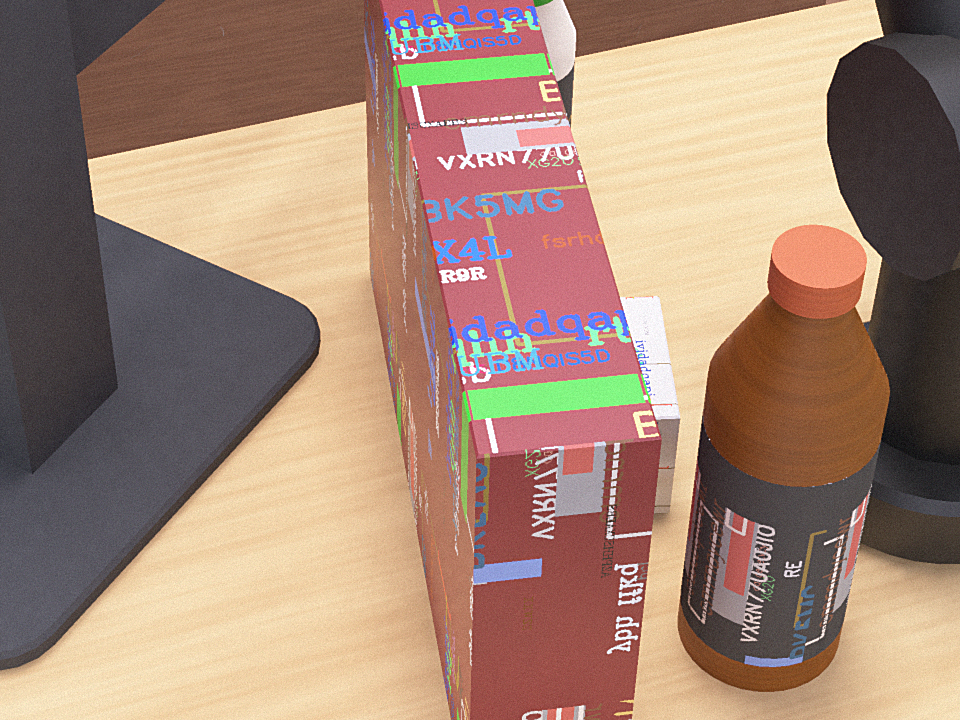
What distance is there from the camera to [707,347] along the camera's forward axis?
0.954 m

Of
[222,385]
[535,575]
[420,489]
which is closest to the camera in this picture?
[535,575]

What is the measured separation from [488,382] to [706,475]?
123 millimetres

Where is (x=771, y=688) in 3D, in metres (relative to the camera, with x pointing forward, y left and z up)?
(0.826, -0.106, -0.119)

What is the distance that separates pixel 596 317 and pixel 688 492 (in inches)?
8.21

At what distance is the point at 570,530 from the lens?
691 millimetres

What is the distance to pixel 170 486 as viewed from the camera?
2.888 feet

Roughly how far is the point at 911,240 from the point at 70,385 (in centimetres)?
32.7

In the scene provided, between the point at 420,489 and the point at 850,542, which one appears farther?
the point at 420,489

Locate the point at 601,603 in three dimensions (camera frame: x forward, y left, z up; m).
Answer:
(0.718, -0.038, -0.077)

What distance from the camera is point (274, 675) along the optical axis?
0.829 m

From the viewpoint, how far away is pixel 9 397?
85.7 centimetres

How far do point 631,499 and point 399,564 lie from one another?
0.659 feet

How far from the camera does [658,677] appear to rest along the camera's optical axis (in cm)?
83.1

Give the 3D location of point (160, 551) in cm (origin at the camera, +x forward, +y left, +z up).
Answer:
(87.0, 12.2, -7.3)

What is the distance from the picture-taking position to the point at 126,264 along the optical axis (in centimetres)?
97.0

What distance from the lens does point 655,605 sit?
33.67 inches

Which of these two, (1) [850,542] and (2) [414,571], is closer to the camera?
(1) [850,542]

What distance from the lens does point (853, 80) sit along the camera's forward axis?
0.780 metres

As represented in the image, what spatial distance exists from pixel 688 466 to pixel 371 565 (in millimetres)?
135

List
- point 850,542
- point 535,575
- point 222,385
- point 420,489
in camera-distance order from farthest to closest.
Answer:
1. point 222,385
2. point 420,489
3. point 850,542
4. point 535,575

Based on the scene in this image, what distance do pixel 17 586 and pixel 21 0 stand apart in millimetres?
220
